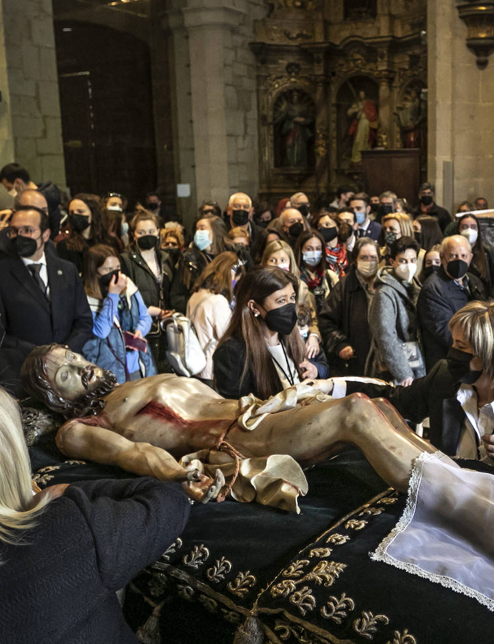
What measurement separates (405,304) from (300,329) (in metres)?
0.79

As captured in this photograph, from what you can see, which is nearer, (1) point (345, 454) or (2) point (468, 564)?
(2) point (468, 564)

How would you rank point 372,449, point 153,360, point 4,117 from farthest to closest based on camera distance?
point 4,117
point 153,360
point 372,449

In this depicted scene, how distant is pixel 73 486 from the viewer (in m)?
1.67

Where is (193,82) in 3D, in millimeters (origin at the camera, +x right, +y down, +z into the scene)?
(-992, -4477, 13710)

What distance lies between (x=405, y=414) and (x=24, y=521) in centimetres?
196

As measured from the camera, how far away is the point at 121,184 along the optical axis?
14182mm

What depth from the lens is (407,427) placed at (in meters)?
2.27

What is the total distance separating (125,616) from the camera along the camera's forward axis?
2239 millimetres

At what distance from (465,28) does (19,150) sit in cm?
791

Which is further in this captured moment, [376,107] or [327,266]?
[376,107]

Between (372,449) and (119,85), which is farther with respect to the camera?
(119,85)

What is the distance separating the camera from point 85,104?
14.0 m

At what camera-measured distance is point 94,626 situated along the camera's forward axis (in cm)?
159

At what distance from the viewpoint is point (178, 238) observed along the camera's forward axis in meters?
7.25

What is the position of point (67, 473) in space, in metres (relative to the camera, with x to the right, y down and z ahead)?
(-0.58, 0.49, 2.44)

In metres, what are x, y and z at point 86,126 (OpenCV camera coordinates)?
(-3.04, -3.72, 14.00)

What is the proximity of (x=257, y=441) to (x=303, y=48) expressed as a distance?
14019mm

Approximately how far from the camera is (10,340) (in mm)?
3788

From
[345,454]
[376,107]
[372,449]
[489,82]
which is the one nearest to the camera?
[372,449]

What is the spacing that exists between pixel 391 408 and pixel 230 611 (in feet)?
2.50

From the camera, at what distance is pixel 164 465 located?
2.29 metres

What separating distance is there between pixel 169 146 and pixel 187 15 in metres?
2.44
